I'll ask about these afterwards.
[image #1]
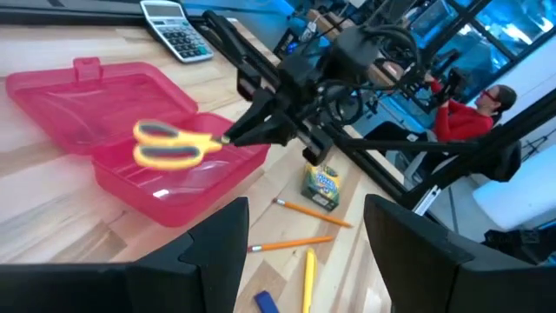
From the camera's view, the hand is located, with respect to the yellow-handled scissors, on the right.
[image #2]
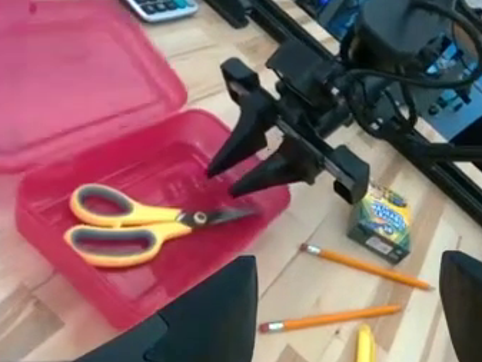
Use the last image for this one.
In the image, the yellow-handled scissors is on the left.
